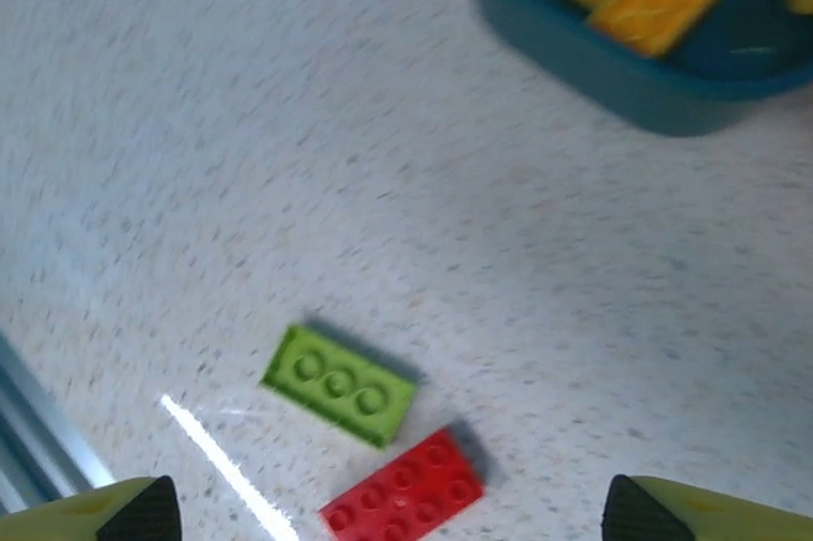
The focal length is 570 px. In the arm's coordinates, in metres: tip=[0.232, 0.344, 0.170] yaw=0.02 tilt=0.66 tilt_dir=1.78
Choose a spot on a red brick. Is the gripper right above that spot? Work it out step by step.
Red brick: at (403, 500)
Going straight down, the gripper lands at: (442, 440)
Gap right in the image: about -0.016 m
Gap up in the image: about -0.024 m
Image right, in the arm's axes = (cos(yaw), sin(yaw)) = (cos(0.02), sin(0.02)) = (1.000, 0.020)
Image up, in the arm's axes = (-sin(yaw), cos(yaw)) = (-0.020, 1.000)
Move = gap right * image right + gap up * image up = -0.016 * (1.000, 0.020) + (-0.024) * (-0.020, 1.000) = (-0.016, -0.024) m
Target = tip + move = (0.232, 0.344) + (-0.016, -0.024) = (0.216, 0.320) m
Distance to move = sqrt((-0.016)^2 + (-0.024)^2) = 0.029 m
Lined up (within 0.02 m)? 0.029 >= 0.02, so no
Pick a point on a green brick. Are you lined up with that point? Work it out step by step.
Green brick: at (340, 385)
Going straight down, the gripper lands at: (442, 440)
Gap right in the image: about -0.045 m
Gap up in the image: about 0.024 m
Image right, in the arm's axes = (cos(yaw), sin(yaw)) = (cos(0.02), sin(0.02)) = (1.000, 0.020)
Image up, in the arm's axes = (-sin(yaw), cos(yaw)) = (-0.020, 1.000)
Move = gap right * image right + gap up * image up = -0.045 * (1.000, 0.020) + 0.024 * (-0.020, 1.000) = (-0.045, 0.023) m
Target = tip + move = (0.232, 0.344) + (-0.045, 0.023) = (0.187, 0.367) m
Distance to move = sqrt((-0.045)^2 + 0.023^2) = 0.051 m
Lined up (within 0.02 m)? 0.051 >= 0.02, so no
